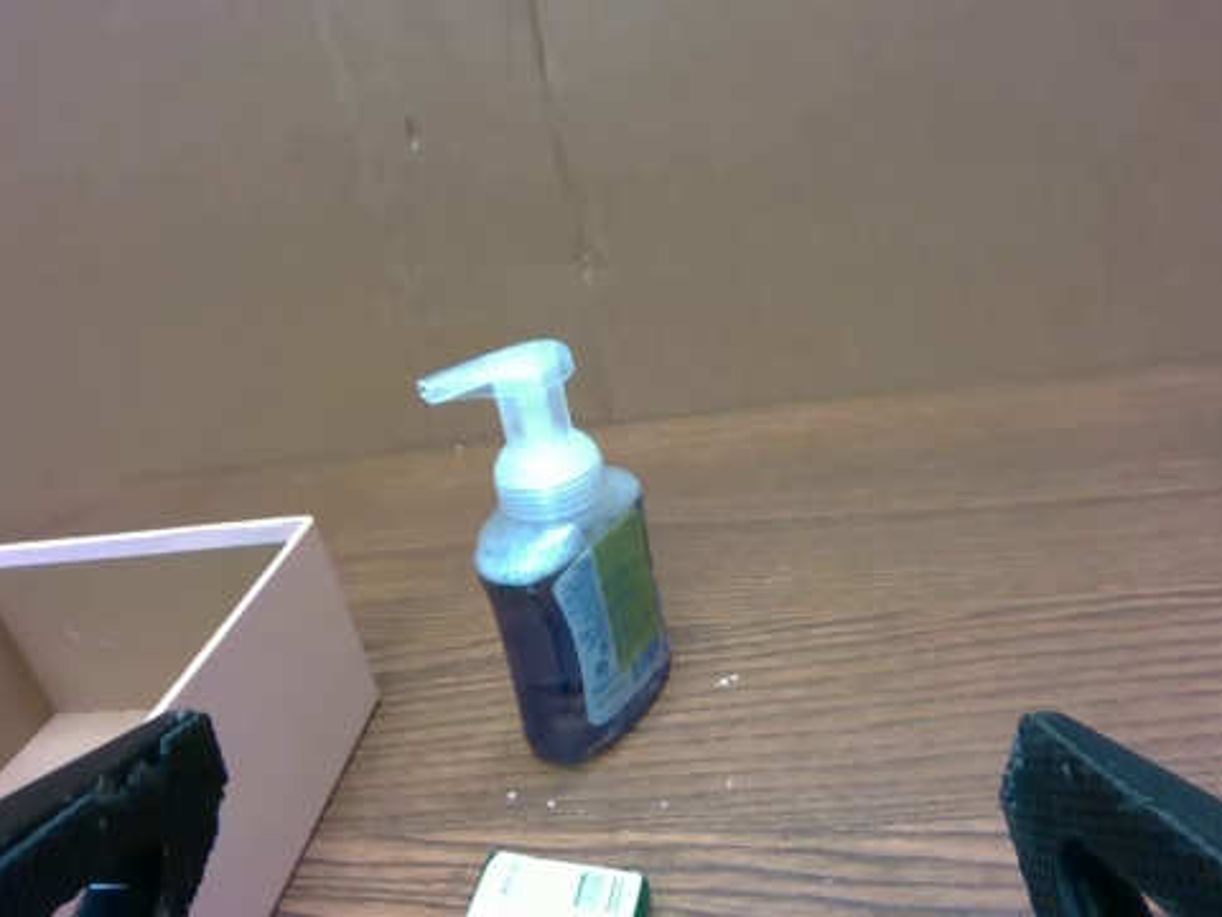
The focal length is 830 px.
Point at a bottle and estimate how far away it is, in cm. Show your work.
Pixel: (566, 564)
Opposite edges: (478, 574), (641, 524)
Size in the image = √((641 - 478)² + (574 - 524)²) = 170 px
Physical size ≈ 6.8 cm
Distance from the camera = focal length × physical size / size in the image = 830 × 6.8 / 170 = 33.2 cm
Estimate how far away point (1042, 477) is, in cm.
46.9
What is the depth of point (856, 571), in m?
0.422
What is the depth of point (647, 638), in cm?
35.2
